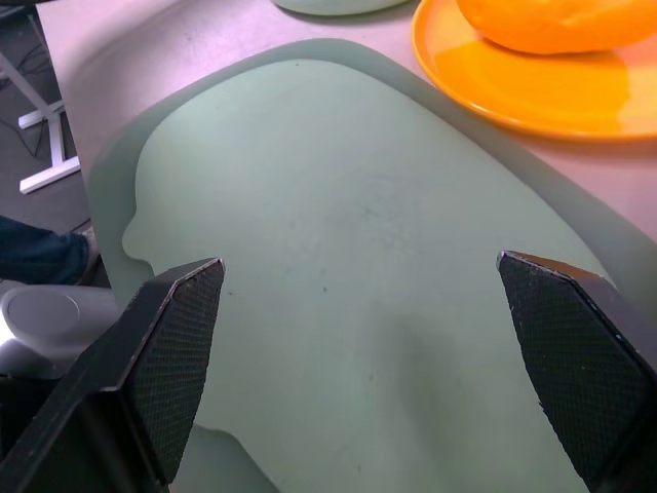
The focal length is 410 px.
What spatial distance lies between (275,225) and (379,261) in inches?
2.27

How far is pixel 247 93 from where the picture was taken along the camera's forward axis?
273 millimetres

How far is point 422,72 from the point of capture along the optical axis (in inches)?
10.00

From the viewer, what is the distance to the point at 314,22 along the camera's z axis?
30.5cm

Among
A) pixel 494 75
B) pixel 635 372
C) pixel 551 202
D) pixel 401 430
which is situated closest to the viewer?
pixel 635 372

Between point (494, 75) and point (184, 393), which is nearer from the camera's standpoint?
point (184, 393)

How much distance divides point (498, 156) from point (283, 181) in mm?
114

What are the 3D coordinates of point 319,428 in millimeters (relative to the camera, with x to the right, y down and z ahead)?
(-1, 69, 152)

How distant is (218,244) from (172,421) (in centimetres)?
14.7

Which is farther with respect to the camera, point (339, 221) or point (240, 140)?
point (240, 140)

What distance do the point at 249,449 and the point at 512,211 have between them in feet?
0.50

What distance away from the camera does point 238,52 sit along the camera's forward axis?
0.31 metres

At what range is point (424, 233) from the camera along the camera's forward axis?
19.1cm

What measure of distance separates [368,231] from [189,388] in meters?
0.14

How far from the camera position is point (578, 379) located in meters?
0.07

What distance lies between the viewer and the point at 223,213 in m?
0.22

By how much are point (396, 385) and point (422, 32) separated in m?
0.22

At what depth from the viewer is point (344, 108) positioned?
247 millimetres

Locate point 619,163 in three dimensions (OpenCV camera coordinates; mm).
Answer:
(143, -40, 193)

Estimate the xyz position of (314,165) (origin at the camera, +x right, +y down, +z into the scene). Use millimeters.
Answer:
(-5, -45, 227)

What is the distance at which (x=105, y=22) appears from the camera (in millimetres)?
389

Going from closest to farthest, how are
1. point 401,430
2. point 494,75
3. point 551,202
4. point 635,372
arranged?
point 635,372 < point 401,430 < point 551,202 < point 494,75

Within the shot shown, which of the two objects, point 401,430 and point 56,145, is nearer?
point 401,430
